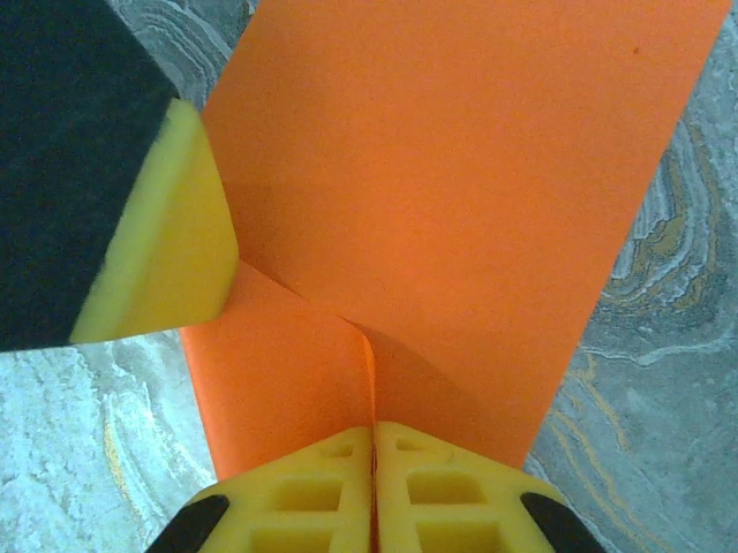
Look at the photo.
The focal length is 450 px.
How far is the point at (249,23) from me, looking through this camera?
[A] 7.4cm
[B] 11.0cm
B
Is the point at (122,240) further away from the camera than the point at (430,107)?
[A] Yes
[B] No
B
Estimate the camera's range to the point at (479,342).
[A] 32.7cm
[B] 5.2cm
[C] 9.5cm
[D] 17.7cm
C
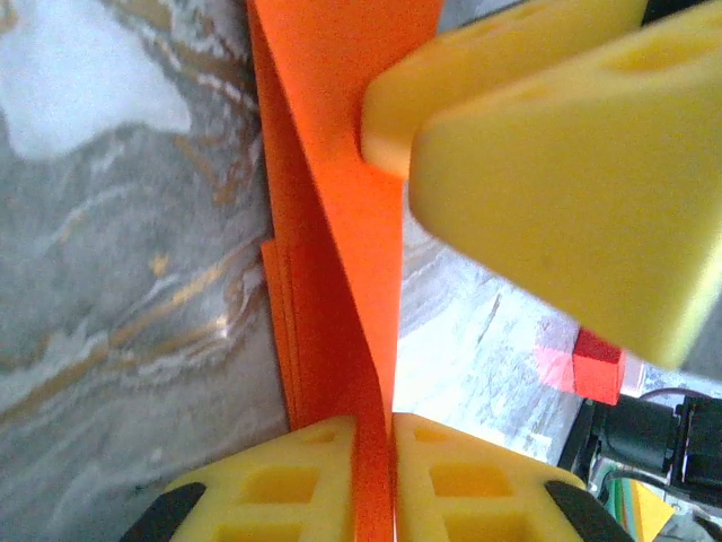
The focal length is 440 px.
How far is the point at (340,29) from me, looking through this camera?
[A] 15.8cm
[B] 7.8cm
B
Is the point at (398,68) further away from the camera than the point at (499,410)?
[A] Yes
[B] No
B
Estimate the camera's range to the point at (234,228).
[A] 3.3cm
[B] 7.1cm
B
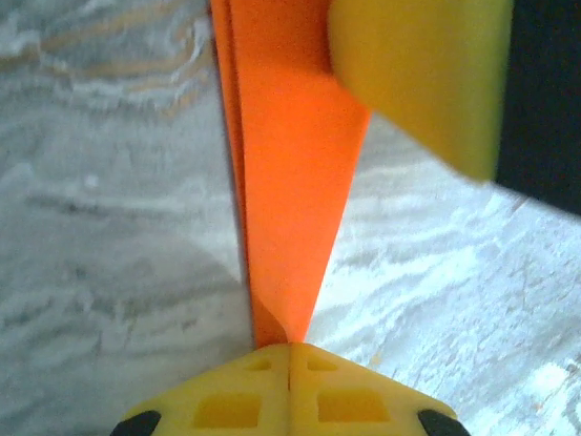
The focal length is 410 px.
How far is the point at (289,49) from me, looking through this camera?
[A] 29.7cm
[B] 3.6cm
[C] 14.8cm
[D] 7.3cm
D
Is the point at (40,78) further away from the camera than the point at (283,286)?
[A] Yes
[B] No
B
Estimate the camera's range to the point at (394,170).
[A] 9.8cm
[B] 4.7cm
A
